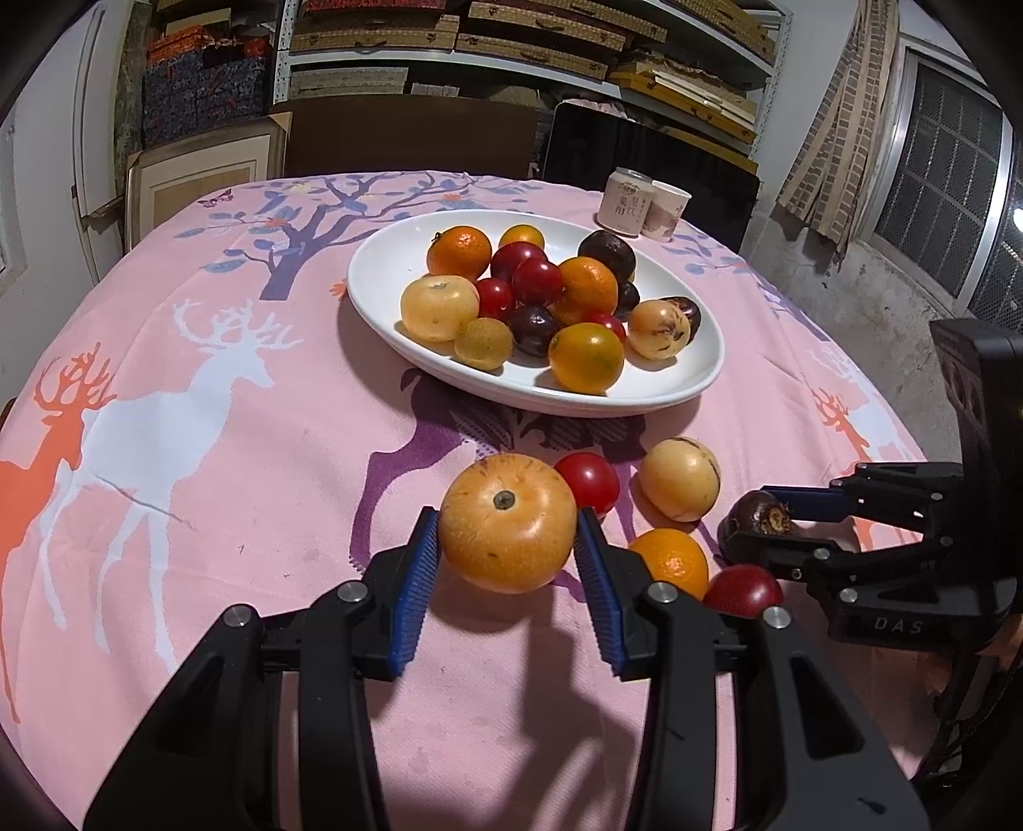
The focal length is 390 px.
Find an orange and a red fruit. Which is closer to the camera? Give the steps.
Orange: at (672, 558), depth ≈ 12.2 cm
Red fruit: at (591, 477), depth ≈ 15.0 cm
Depths: 12.2 < 15.0
Closer: orange
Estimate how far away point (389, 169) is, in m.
1.04
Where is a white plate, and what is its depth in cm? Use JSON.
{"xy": [389, 261], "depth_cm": 25.5}
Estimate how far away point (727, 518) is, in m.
0.16
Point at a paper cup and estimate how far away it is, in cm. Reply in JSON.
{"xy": [669, 200], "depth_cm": 45.4}
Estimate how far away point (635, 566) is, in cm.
8.8
